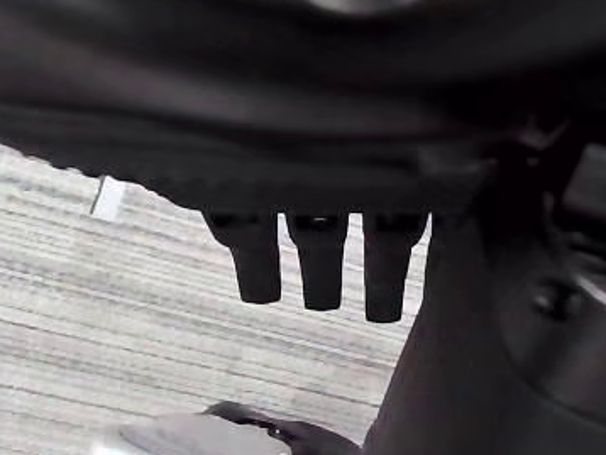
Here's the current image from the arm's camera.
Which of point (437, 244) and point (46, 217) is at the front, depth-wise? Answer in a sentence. Comparing point (437, 244) and point (46, 217), the smaller distance from the camera belongs to point (437, 244).
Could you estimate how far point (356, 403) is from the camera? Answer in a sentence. From the lens, point (356, 403) is about 57.7 cm away.
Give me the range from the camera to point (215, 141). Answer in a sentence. The distance between the lens and point (215, 141) is 5.8 cm.
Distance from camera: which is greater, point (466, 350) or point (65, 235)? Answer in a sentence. Seen from the camera, of point (466, 350) and point (65, 235) the further one is point (65, 235).
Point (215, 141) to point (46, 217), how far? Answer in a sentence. From point (215, 141) to point (46, 217) it is 59.7 cm.
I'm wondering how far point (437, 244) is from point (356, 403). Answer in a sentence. Measured point to point, point (356, 403) and point (437, 244) are 54.2 cm apart.
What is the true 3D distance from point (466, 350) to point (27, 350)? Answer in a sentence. The straight-line distance between point (466, 350) and point (27, 350) is 59.0 cm.
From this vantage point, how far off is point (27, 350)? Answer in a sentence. The distance between the lens and point (27, 350) is 55.5 cm.
